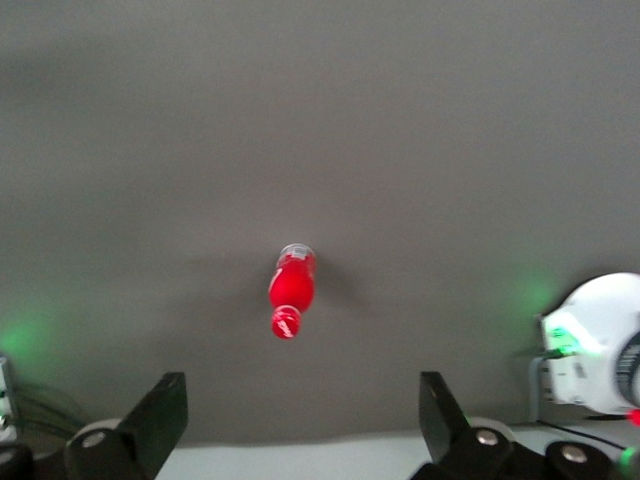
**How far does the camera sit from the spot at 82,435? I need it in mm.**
The depth is 98 mm.

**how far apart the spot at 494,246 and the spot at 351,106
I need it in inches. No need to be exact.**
Approximately 11 in.

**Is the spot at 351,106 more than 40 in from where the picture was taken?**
No

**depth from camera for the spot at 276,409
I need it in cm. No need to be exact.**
Approximately 66 cm.

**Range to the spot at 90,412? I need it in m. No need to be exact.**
Estimated at 0.67 m.

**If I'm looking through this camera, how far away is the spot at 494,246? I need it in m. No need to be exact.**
Roughly 0.56 m from the viewpoint.

